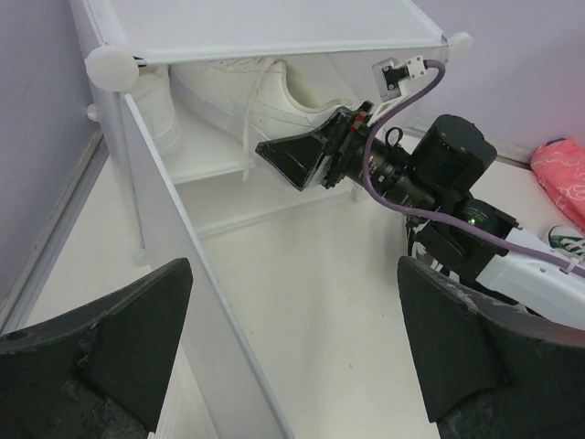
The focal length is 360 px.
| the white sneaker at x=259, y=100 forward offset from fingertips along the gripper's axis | 10.9 in |
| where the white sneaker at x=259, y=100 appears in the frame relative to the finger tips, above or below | above |
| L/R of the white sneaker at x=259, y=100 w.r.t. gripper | left |
